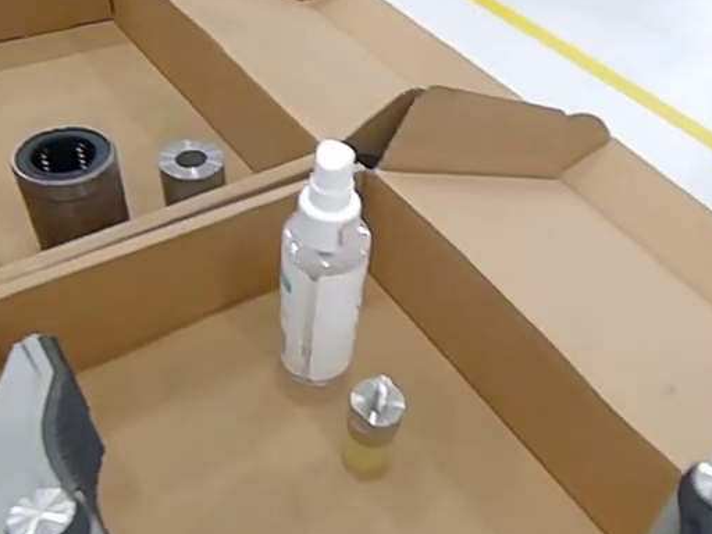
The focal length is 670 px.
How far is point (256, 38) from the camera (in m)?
0.497
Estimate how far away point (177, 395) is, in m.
0.347
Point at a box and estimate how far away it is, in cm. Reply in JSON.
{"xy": [576, 330], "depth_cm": 34.4}
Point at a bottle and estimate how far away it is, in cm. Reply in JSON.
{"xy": [328, 244], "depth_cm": 29.2}
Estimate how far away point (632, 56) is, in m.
2.114
